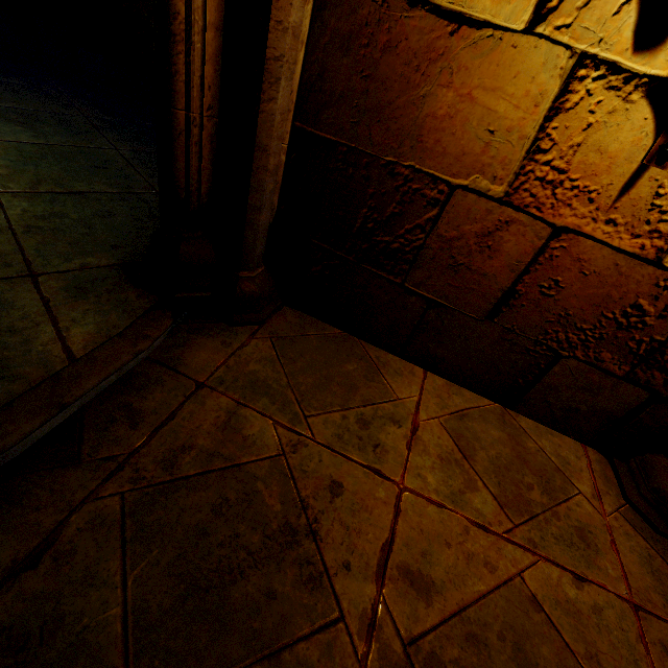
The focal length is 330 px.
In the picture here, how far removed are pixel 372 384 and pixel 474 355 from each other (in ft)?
2.30

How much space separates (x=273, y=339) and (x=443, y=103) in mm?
1553

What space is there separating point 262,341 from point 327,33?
5.34 ft

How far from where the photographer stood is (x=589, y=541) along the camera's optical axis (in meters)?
1.70

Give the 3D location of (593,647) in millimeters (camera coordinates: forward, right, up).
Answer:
(1340, 1040, -1258)

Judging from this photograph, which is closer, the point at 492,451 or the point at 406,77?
the point at 406,77

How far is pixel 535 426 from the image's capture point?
225cm

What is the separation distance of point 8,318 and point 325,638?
2.00 meters

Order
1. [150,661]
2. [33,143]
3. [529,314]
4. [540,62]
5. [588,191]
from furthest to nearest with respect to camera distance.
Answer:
[33,143] > [529,314] > [588,191] > [540,62] > [150,661]

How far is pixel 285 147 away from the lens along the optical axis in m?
1.91

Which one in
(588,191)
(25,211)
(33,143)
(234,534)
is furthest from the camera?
(33,143)

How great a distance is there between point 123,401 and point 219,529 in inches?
29.7

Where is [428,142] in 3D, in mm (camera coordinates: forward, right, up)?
(1651, 467, 947)

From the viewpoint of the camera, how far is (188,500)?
133 centimetres

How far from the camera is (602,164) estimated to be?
1.47m

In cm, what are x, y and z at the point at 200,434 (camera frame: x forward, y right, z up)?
(155, -62, -47)

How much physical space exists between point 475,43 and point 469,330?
1410mm

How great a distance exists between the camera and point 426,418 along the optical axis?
203cm

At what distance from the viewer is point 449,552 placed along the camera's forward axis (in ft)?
4.80

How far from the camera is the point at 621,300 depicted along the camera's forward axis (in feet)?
5.65

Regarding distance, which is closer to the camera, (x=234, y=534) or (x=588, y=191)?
(x=234, y=534)

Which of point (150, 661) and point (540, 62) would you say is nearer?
point (150, 661)

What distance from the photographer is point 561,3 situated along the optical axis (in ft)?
4.17
